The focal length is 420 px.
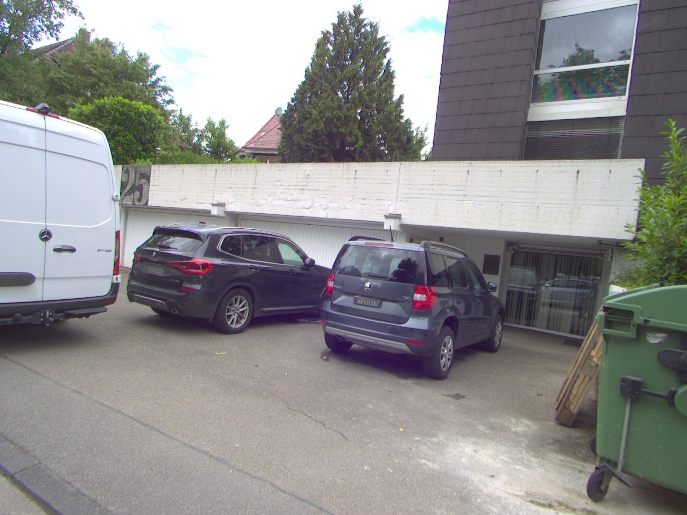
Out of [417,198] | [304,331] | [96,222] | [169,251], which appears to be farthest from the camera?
[417,198]

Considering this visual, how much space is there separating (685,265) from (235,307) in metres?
5.52

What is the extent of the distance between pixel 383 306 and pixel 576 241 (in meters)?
5.32

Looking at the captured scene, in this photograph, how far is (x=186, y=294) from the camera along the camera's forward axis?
5.99 m

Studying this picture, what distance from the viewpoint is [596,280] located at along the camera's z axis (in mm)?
10038

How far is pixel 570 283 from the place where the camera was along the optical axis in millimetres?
10284

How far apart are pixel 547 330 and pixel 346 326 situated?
23.4ft

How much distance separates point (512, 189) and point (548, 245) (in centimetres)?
296

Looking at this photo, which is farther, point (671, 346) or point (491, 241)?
point (491, 241)

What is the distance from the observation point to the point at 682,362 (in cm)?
252

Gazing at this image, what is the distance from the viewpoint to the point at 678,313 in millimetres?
2542

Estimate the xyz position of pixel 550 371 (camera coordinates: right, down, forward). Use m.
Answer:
(3.13, 1.67, 6.45)

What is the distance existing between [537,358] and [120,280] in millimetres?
6683

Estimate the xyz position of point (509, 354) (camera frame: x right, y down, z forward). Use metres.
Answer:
(2.90, 1.64, 7.47)

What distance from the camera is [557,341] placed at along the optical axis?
362 inches

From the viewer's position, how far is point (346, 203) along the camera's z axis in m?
10.0

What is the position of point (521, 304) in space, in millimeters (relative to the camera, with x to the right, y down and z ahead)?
(4508, 1166, 10822)

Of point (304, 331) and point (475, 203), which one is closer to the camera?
point (304, 331)

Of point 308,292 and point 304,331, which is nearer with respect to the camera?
point 304,331

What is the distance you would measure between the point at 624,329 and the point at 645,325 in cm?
15

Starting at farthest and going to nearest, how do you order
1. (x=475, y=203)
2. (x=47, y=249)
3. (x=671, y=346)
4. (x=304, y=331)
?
1. (x=475, y=203)
2. (x=304, y=331)
3. (x=47, y=249)
4. (x=671, y=346)

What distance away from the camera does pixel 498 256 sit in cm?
1044

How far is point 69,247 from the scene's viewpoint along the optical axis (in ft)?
15.9
